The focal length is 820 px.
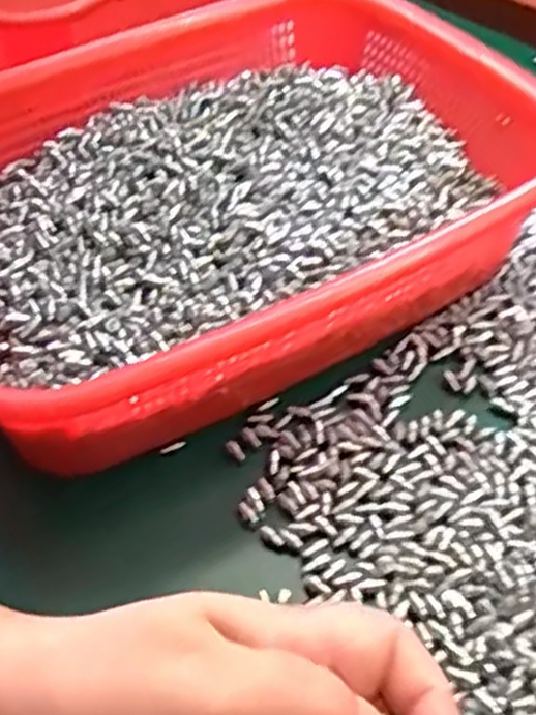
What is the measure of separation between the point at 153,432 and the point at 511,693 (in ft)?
0.490

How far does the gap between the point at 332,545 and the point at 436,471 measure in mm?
52

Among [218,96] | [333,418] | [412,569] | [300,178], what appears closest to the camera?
[412,569]

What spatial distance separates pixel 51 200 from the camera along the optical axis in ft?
1.185

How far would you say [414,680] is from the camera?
0.225 m

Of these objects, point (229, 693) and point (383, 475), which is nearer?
point (229, 693)

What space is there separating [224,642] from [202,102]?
29.3 cm

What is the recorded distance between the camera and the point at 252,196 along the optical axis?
1.235ft

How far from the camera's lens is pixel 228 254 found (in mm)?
356

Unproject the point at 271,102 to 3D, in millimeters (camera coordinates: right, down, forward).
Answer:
(2, -132, 424)

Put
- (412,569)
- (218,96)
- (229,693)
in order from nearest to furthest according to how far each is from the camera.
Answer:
(229,693)
(412,569)
(218,96)

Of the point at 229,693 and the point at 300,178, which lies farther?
the point at 300,178

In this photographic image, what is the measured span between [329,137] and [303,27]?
8.9cm

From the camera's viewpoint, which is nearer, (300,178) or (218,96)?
(300,178)

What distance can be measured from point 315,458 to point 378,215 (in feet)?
0.363

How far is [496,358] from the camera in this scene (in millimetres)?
357

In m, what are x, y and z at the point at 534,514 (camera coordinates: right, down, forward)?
(0.096, 0.057, 0.307)

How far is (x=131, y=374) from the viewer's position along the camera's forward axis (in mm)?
260

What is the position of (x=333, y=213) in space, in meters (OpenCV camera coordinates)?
(0.028, -0.063, 0.357)

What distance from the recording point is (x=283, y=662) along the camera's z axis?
0.677ft

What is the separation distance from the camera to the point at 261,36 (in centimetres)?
44.2

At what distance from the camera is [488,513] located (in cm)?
30.7

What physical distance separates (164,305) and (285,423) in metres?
0.070
